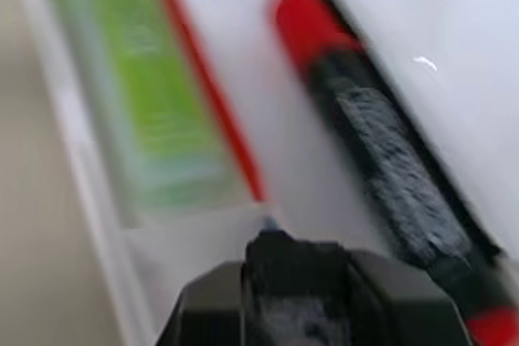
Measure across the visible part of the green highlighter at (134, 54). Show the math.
Actual size: about 2.6 cm
Endpoints: (84, 73), (177, 38)
Apparent size = sqrt((177 - 84)^2 + (73 - 38)^2) = 99 px
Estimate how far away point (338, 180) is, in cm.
18.7
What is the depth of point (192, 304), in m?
0.077
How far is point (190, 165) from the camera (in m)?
0.168
